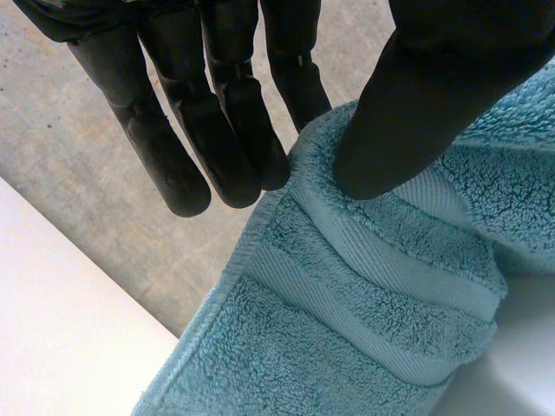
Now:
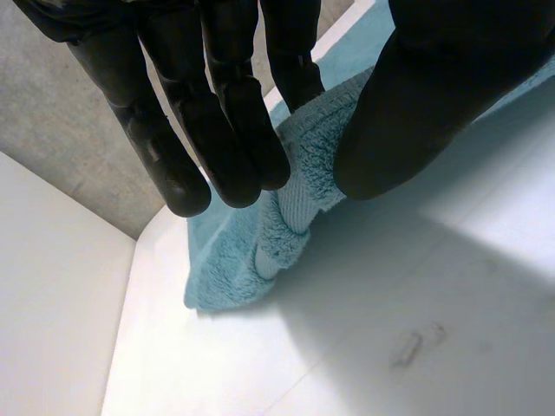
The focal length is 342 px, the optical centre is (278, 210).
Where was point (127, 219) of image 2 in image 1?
[182, 325]
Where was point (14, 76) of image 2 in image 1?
[112, 195]
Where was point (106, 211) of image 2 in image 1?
[165, 316]
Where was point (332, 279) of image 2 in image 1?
out of view
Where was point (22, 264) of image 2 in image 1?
[89, 378]
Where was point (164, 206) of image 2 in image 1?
hidden
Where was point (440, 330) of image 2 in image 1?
out of view
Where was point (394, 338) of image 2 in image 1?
out of view
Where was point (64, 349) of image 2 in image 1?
out of view
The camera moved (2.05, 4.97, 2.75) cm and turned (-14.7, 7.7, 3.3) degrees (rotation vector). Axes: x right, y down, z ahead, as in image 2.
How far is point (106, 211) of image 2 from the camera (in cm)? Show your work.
Same point in image 1: (165, 316)
Lens distortion: small
Without the rotation = (165, 316) rotated by (14.7, -7.7, -3.3) degrees = (122, 236)
Parallax in y = 236 - 211 = 25 px
Pixels from centre = 236 - 210 = 26 px
Depth = (focal length * move down - pixels from centre * move ahead) / parallax = (342 * 4.97 - 26 * 2.75) / 25 = (1699.74 - 71.5) / 25 = 1628.24 / 25 = 65.1 cm
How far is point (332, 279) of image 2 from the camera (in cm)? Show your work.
Same point in image 1: out of view, so can't triangulate
Depth ≈ 19.4 cm
